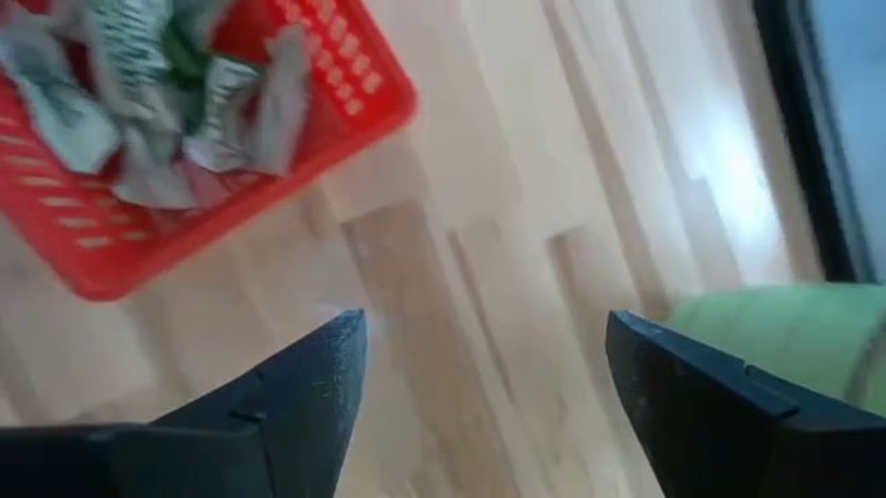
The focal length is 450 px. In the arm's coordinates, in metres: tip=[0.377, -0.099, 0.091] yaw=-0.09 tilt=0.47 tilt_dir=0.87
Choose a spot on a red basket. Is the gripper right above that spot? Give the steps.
Red basket: at (108, 242)
Going straight down, the gripper lands at: (410, 296)
Offset right in the picture ≈ -0.104 m
Offset up in the picture ≈ 0.022 m
Picture right, in the arm's axes = (cos(yaw), sin(yaw)) = (cos(-0.09), sin(-0.09)) = (0.996, -0.090)
Picture up, in the arm's axes = (-sin(yaw), cos(yaw)) = (0.090, 0.996)
Move = offset right * picture right + offset up * picture up = -0.104 * (0.996, -0.090) + 0.022 * (0.090, 0.996) = (-0.102, 0.031) m
Target = tip + move = (0.377, -0.099) + (-0.102, 0.031) = (0.275, -0.068) m
Length of the move = sqrt((-0.102)^2 + 0.031^2) = 0.107 m
Lined up (within 0.02 m)? 0.107 >= 0.02, so no
